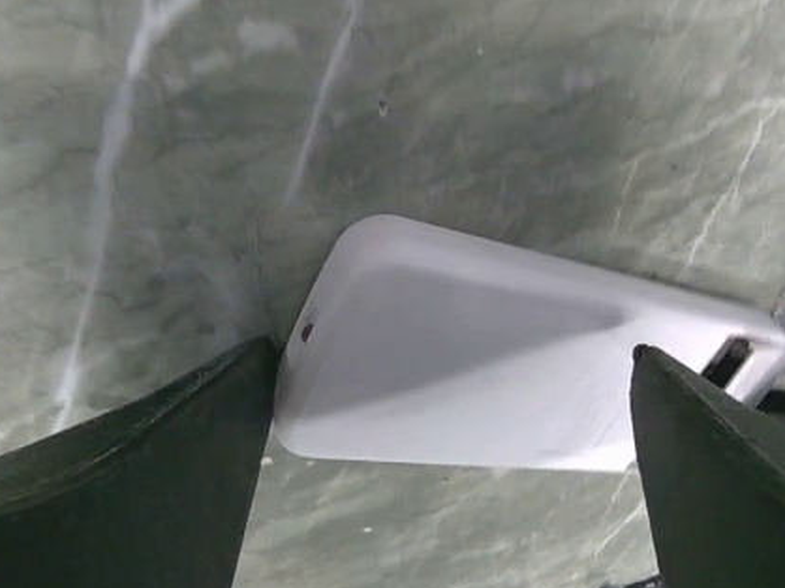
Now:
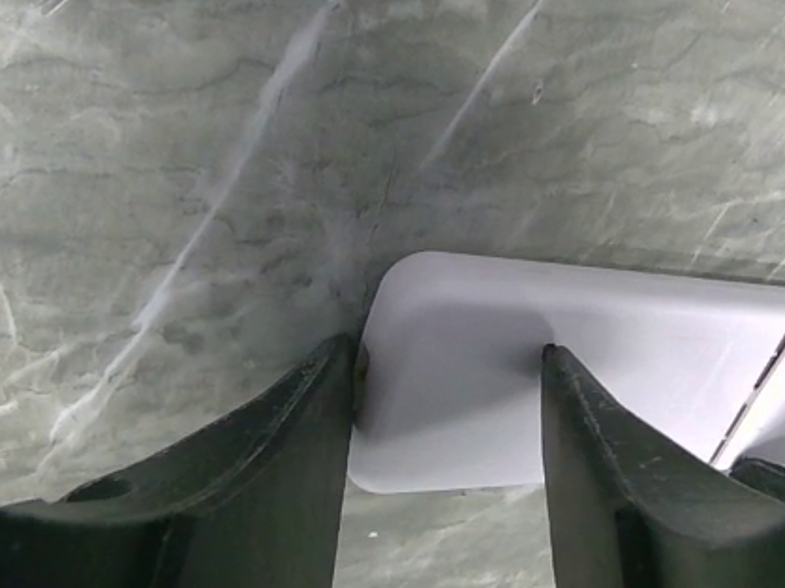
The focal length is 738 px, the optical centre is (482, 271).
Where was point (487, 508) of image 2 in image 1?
[476, 486]
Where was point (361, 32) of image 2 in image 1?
[173, 96]
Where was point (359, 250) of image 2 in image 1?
[252, 291]
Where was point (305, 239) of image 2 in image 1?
[192, 293]
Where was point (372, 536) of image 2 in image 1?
[367, 531]
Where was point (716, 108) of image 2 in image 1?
[589, 70]
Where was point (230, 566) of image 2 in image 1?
on the gripper
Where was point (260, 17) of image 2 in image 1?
[64, 108]
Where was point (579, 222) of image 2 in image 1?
[475, 214]
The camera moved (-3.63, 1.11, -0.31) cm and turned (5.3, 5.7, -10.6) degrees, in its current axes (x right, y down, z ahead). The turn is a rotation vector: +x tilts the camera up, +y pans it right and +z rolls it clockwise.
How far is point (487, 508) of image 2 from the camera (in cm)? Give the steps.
Match in image 1: (476, 486)
Lens distortion: small
Without the rotation = (476, 486) rotated by (-5.3, -5.7, 10.6) degrees = (354, 552)
Shift in x = 354 − 487 = -133 px
Pixels from centre = 354 − 482 = -128 px
Depth = (focal length × move right − pixels from centre × move ahead) / shift = (738 × (-3.63) − (-128) × (-0.31)) / (-133) = (-2678.94 − 39.68) / (-133) = -2718.62 / (-133) = 20.4 cm
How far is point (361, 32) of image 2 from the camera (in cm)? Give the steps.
Match in image 1: (173, 96)
Lens distortion: small
Without the rotation = (173, 96) rotated by (-5.3, -5.7, 10.6) degrees = (124, 99)
Shift in x = 124 − 361 = -237 px
Pixels from centre = 124 − 482 = -358 px
Depth = (focal length × move right − pixels from centre × move ahead) / shift = (738 × (-3.63) − (-358) × (-0.31)) / (-237) = (-2678.94 − 110.98) / (-237) = -2789.92 / (-237) = 11.8 cm
